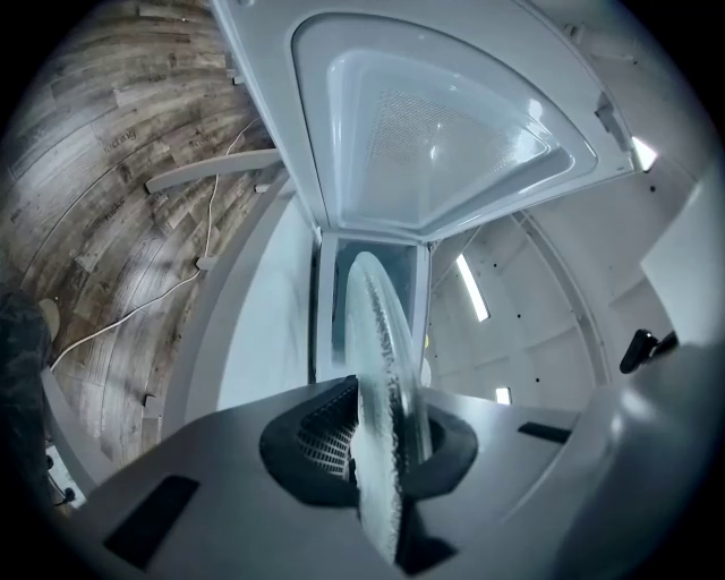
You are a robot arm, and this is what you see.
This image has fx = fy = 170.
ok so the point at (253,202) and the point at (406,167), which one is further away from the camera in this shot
the point at (253,202)
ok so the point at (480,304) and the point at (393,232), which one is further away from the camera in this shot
the point at (480,304)
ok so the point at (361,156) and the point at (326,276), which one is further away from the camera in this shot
the point at (326,276)
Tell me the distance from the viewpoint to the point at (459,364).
366.3 cm
